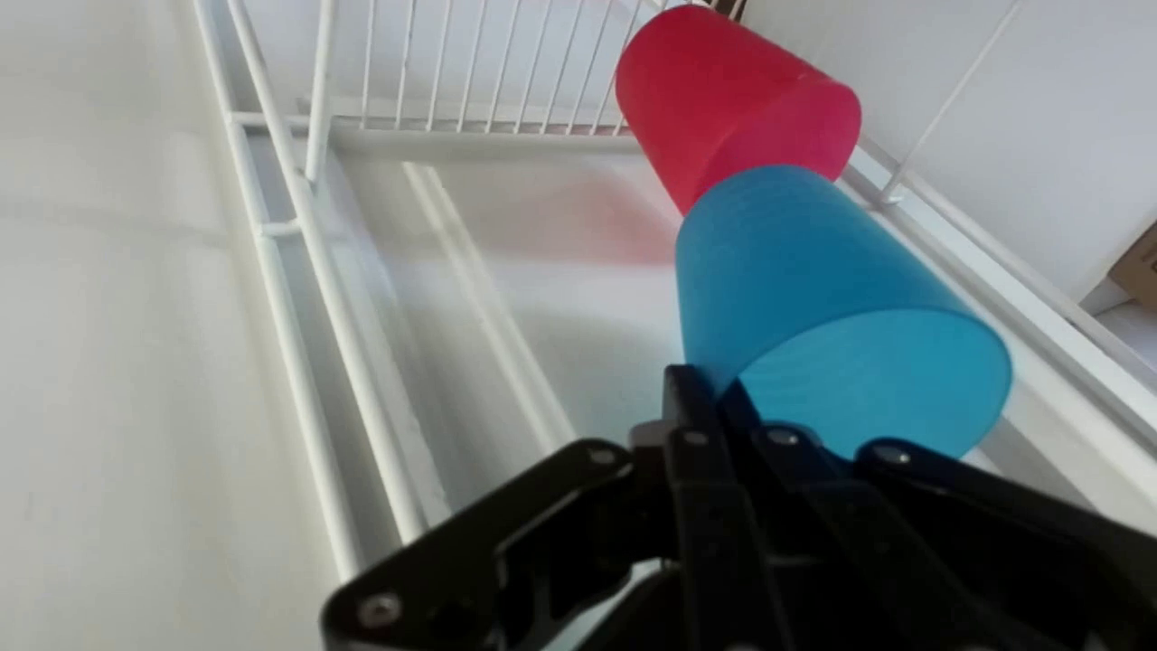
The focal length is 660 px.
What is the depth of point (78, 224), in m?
0.193
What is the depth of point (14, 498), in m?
0.138
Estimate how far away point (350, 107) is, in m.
0.281
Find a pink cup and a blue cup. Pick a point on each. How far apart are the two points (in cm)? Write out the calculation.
Pink cup: pixel (723, 100), depth ≈ 23.2 cm
Blue cup: pixel (813, 263), depth ≈ 14.9 cm
Offset in the image plane ≈ 6.5 cm
Depth offset = 23.2 − 14.9 = 8.3 cm
Distance = √(offset in the image plane² + depth offset²) = √(6.5² + 8.3²) = 10.5 cm
